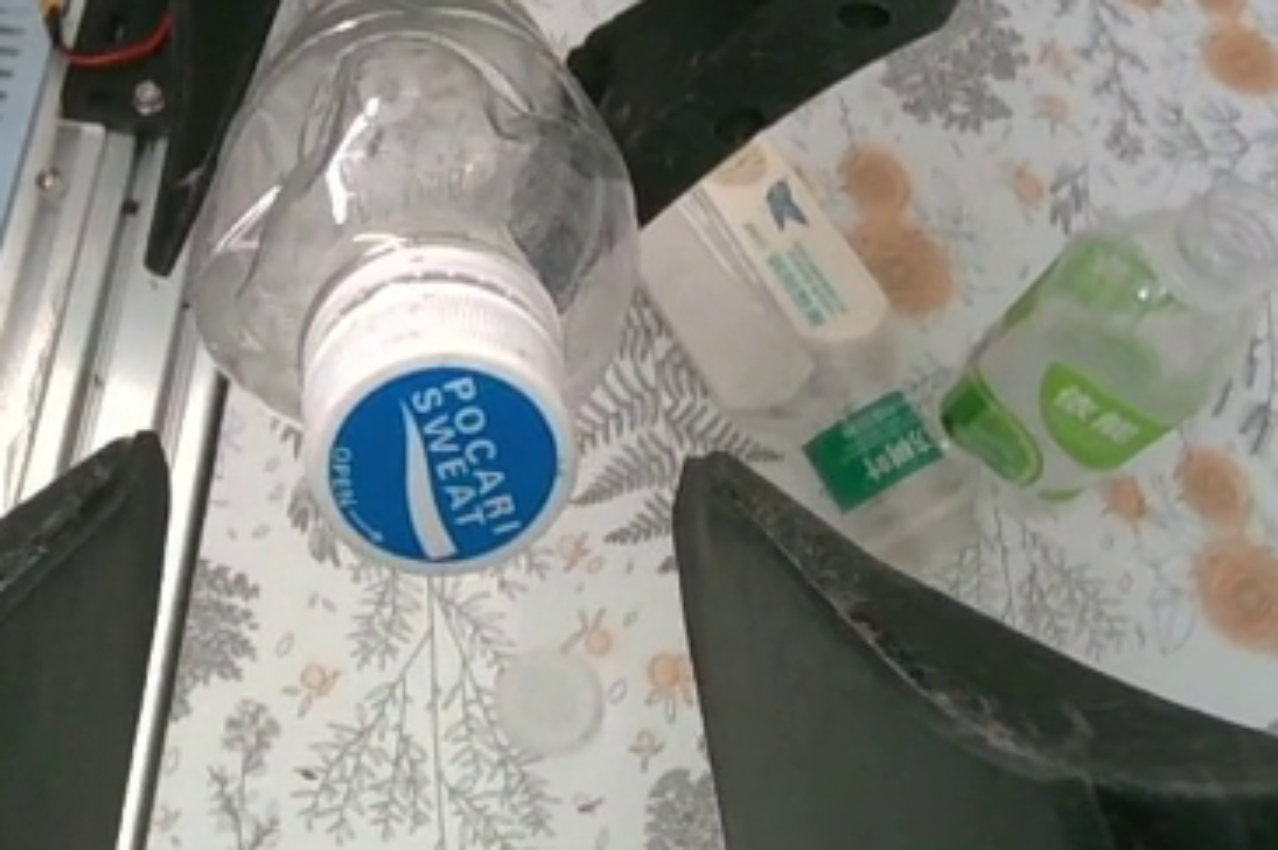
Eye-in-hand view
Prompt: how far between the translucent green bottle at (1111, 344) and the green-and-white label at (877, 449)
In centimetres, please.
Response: 8.4 centimetres

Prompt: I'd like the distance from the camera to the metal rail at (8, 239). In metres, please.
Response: 0.520 metres

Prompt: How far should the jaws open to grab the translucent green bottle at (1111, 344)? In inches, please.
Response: 2.5 inches

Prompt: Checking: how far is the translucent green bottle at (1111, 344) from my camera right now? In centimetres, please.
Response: 41.3 centimetres

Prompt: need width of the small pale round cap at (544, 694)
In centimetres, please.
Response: 3.6 centimetres

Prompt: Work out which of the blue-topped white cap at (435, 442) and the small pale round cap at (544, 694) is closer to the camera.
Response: The blue-topped white cap

